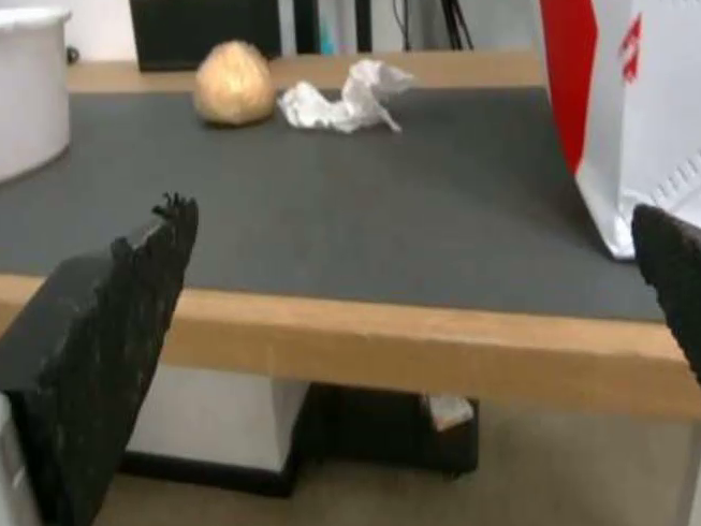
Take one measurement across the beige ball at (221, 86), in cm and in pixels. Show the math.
Physical span: about 7.5 cm
Edge pixels: (193, 94), (269, 75)
Span in pixels = sqrt((269 - 193)^2 + (94 - 75)^2) = 78 px
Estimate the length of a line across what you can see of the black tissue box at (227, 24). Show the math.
Physical span: about 23.2 cm
Edge pixels: (134, 32), (279, 20)
Span in pixels = sqrt((279 - 134)^2 + (32 - 20)^2) = 145 px
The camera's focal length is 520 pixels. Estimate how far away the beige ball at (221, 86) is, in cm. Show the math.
Distance = focal length * physical span / span in pixels = 520 * 7.5 / 78 = 50.0 cm
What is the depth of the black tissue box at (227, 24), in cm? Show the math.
Distance = focal length * physical span / span in pixels = 520 * 23.2 / 145 = 83.2 cm
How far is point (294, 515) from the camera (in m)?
1.169
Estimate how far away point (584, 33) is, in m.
0.271
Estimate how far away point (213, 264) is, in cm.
30.1
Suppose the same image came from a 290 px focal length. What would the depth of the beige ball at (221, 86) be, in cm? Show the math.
Distance = focal length * physical span / span in pixels = 290 * 7.5 / 78 = 27.9 cm
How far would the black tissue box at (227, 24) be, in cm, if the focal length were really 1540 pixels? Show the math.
Distance = focal length * physical span / span in pixels = 1540 * 23.2 / 145 = 246.4 cm
